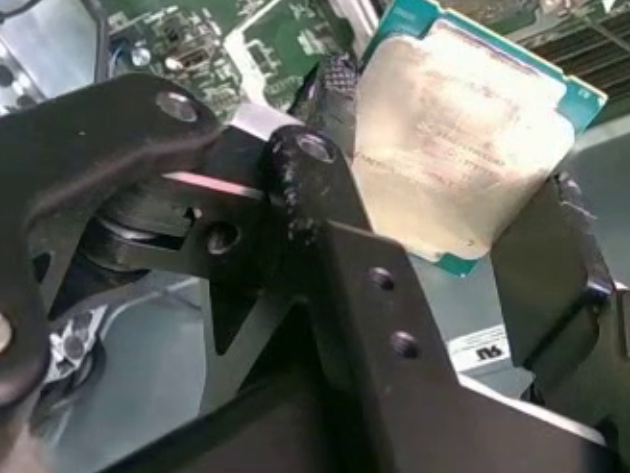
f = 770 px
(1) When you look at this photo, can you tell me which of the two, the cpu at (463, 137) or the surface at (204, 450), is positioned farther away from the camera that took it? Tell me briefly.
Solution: Probably the cpu at (463, 137).
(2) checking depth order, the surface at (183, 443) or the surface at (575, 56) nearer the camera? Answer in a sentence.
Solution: The surface at (183, 443) is closest.
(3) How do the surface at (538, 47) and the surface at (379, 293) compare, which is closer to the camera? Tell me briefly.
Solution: the surface at (379, 293)
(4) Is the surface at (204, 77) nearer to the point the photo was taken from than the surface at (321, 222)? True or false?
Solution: false
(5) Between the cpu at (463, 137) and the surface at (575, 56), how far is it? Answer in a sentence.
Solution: It comes to 19.7 centimetres.
